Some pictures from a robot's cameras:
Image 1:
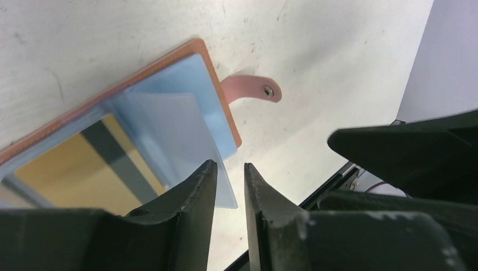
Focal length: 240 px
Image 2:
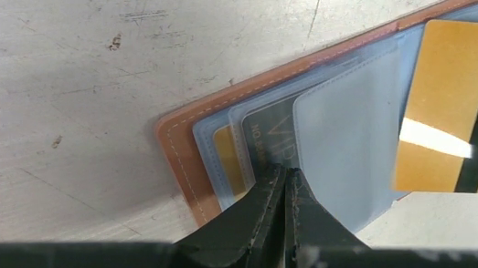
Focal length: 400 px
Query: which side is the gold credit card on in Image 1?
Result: left
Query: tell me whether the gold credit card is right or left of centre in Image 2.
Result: right
